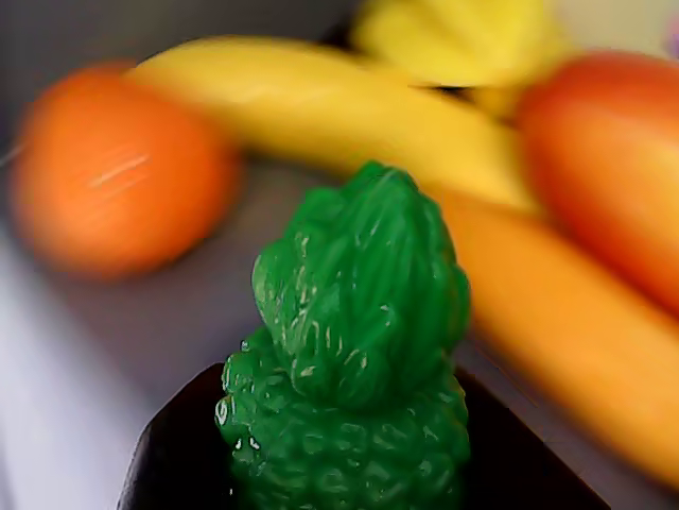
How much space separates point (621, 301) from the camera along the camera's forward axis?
0.15 m

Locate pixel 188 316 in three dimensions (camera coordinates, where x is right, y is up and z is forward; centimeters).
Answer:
(-4.2, -1.6, 16.7)

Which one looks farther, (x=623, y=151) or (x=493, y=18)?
(x=493, y=18)

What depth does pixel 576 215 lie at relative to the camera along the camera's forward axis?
162 mm

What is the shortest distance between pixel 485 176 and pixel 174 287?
88 millimetres

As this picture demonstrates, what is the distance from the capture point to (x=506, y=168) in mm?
190

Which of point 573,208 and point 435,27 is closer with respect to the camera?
point 573,208

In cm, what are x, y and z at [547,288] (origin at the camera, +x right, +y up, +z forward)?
(4.1, -0.8, 15.5)

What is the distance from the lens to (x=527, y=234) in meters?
0.17

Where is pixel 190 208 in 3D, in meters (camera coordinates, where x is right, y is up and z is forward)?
(-0.040, 0.010, 0.162)

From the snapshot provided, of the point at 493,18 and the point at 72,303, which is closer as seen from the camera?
the point at 72,303

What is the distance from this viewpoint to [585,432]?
152mm

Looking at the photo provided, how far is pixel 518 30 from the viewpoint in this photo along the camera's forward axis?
0.23 metres

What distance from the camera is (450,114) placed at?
0.20 metres

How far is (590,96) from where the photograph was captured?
157mm

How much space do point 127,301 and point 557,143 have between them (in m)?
0.11

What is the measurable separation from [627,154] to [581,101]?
0.059 ft

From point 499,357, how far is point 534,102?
64 mm

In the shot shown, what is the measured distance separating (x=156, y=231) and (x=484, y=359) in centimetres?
8.4

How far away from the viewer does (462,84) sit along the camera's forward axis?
22.6cm
